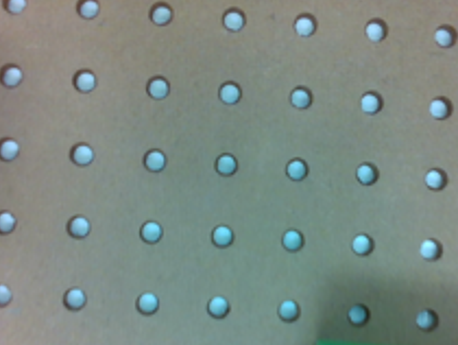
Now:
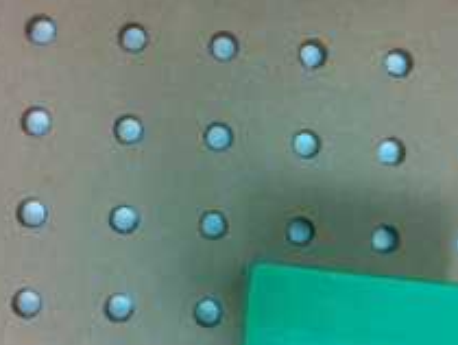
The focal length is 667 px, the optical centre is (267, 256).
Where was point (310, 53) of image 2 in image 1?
[365, 172]
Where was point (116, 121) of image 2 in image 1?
[213, 230]
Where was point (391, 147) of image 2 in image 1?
[431, 246]
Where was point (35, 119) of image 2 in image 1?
[150, 229]
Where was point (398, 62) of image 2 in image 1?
[435, 177]
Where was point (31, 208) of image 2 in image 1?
[146, 299]
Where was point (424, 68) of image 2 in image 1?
[456, 183]
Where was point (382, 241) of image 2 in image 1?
[424, 320]
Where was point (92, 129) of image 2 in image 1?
[194, 237]
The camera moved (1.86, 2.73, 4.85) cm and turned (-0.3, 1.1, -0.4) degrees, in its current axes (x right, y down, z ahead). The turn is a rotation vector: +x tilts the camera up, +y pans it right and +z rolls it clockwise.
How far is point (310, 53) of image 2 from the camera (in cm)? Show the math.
Match in image 1: (365, 172)
Lens distortion: small
With the camera's turn undone = (365, 172) rotated by (0.3, -1.1, 0.4) degrees = (353, 169)
Shift in y = 169 - 53 = 116 px
Pixels from centre = 169 - 256 = -87 px
Depth = (focal length * move down - pixels from centre * move ahead) / shift = (667 * 2.73 - (-87) * 4.85) / 116 = (1820.91 - (-421.95)) / 116 = 2242.86 / 116 = 19.3 cm
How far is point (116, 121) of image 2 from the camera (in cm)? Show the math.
Match in image 1: (213, 230)
Lens distortion: small
With the camera's turn undone = (213, 230) rotated by (0.3, -1.1, 0.4) degrees = (200, 226)
Shift in y = 226 - 121 = 105 px
Pixels from centre = 226 - 256 = -30 px
Depth = (focal length * move down - pixels from centre * move ahead) / shift = (667 * 2.73 - (-30) * 4.85) / 105 = (1820.91 - (-145.5)) / 105 = 1966.41 / 105 = 18.7 cm
